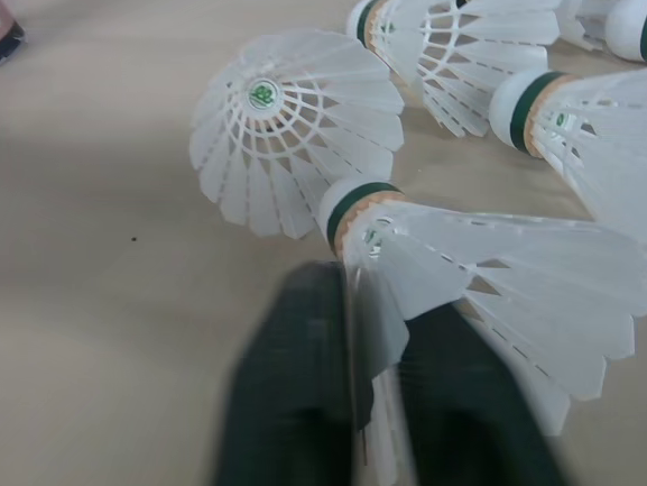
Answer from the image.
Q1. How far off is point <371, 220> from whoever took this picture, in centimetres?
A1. 11.3 cm.

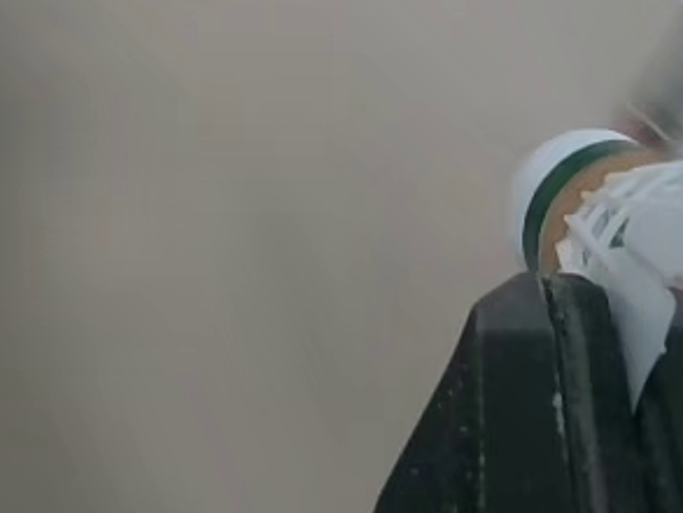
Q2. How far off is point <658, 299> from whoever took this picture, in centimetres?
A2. 7.5 cm.

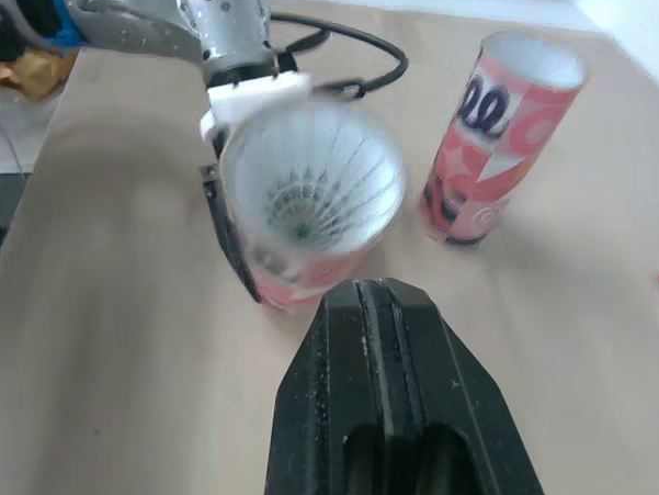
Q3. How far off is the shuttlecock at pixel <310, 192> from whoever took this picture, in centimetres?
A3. 20.7 cm.

